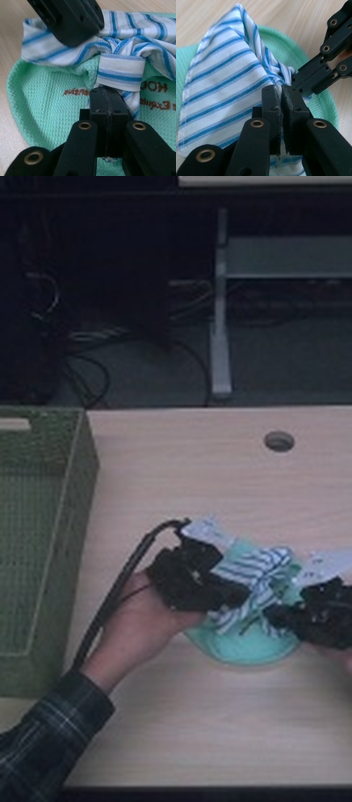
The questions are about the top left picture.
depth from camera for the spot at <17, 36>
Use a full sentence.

The spot at <17, 36> has a depth from the camera of 176 mm.

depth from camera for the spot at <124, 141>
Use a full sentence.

The spot at <124, 141> has a depth from the camera of 73 mm.

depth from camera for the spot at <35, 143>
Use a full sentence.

The spot at <35, 143> has a depth from the camera of 120 mm.

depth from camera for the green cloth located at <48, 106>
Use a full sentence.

The green cloth located at <48, 106> has a depth from the camera of 135 mm.

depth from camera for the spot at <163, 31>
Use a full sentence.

The spot at <163, 31> has a depth from the camera of 107 mm.

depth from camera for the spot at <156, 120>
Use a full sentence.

The spot at <156, 120> has a depth from the camera of 123 mm.

